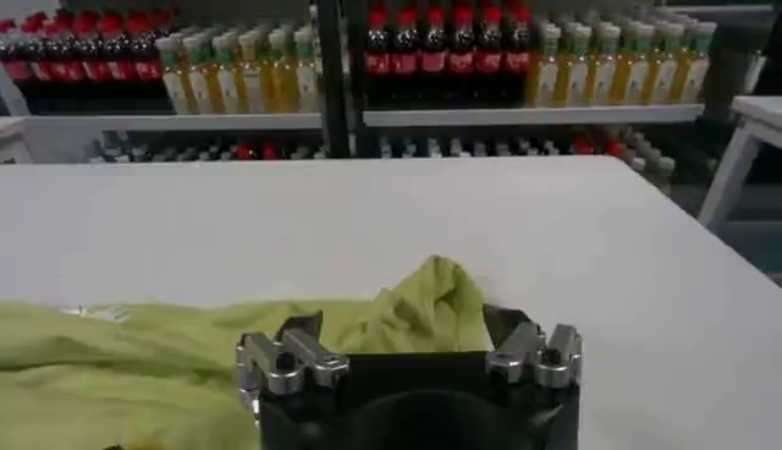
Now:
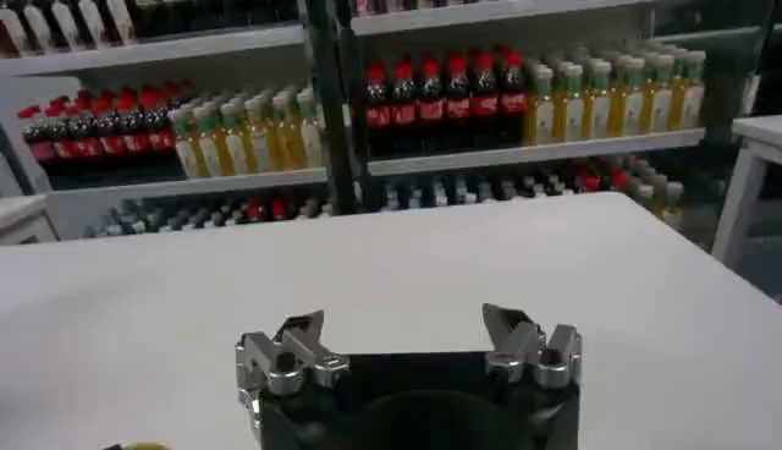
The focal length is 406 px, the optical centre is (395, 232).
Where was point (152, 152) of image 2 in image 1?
[138, 82]
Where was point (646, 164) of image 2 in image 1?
[642, 137]
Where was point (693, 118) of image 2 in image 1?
[694, 93]
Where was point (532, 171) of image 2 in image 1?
[528, 135]
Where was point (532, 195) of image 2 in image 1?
[525, 159]
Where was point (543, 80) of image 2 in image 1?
[550, 39]
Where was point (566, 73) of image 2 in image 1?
[574, 35]
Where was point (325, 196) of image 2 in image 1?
[318, 144]
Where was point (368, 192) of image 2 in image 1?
[362, 143]
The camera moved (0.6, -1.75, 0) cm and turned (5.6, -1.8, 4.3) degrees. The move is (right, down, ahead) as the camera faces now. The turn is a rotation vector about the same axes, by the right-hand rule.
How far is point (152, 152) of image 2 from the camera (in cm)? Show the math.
Same point in image 1: (138, 82)
Lens distortion: small
Corrected for the turn = (138, 82) rotated by (-5.6, 1.8, -4.3) degrees = (154, 146)
Shift in y = 146 - 152 = -6 px, too small to triangulate
Depth by eye: about 114.5 cm
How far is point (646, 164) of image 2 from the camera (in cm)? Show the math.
Same point in image 1: (642, 137)
Lens distortion: small
Corrected for the turn = (642, 137) rotated by (-5.6, 1.8, -4.3) degrees = (648, 158)
Shift in y = 158 - 164 = -6 px, too small to triangulate
Depth by eye: about 124.2 cm
